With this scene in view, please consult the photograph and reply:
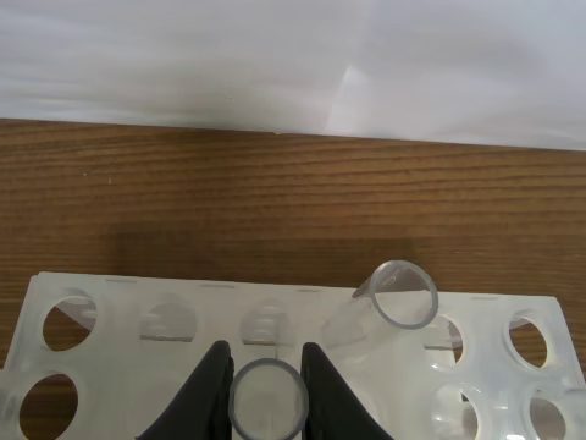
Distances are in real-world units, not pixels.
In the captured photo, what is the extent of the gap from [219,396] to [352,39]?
19.9cm

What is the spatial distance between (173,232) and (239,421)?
17.2 centimetres

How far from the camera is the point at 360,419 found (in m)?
0.07

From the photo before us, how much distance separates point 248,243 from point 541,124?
8.72 inches

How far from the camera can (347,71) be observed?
0.775ft

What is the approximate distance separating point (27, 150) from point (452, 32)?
0.27m

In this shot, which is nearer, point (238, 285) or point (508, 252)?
point (238, 285)

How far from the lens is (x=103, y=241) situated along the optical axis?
225 mm

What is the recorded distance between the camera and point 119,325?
0.386 ft

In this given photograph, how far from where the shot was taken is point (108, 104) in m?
0.25

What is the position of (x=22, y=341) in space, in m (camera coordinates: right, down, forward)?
(-0.080, 0.036, 0.111)

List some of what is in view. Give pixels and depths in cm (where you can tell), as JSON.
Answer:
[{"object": "clear plastic rack", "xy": [286, 356]}, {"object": "white backdrop", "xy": [274, 55], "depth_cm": 22.4}, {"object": "clear test tube", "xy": [270, 401]}]

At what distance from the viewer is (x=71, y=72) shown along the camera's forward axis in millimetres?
228

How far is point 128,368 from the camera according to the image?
0.11 meters

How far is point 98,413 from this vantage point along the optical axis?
0.355ft

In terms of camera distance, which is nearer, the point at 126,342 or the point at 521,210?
the point at 126,342

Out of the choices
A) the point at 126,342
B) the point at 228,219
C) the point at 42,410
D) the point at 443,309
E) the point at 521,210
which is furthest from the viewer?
the point at 521,210

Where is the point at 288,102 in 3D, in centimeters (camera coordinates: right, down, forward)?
(-0.3, -7.6, 25.6)
